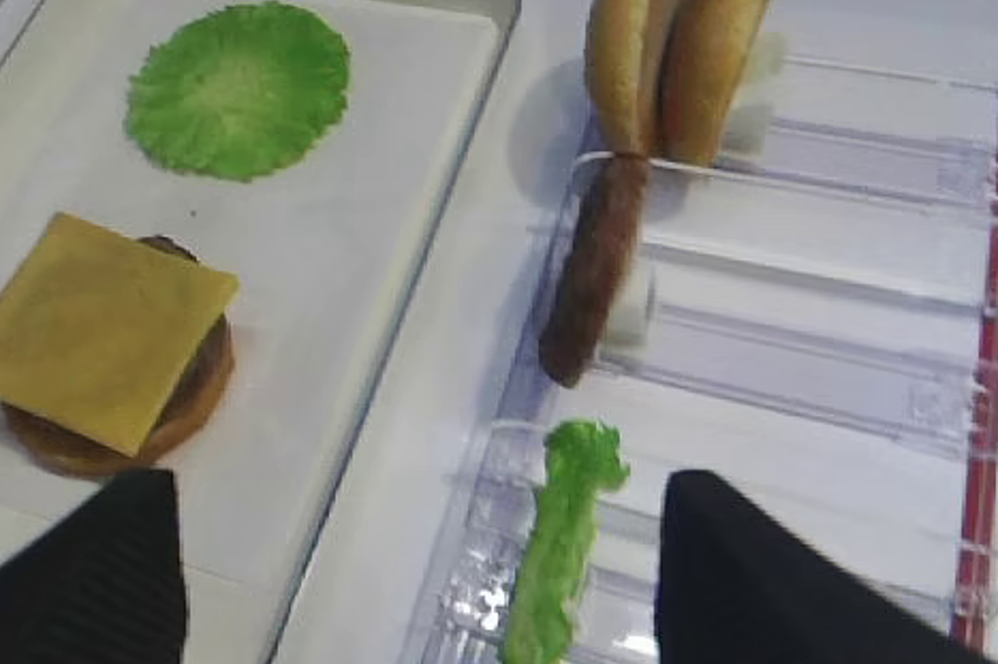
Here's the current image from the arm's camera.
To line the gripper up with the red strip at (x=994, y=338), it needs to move 8.7 inches right.
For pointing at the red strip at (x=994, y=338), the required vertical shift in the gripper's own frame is down.
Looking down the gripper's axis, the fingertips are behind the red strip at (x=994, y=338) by 10.6 inches.
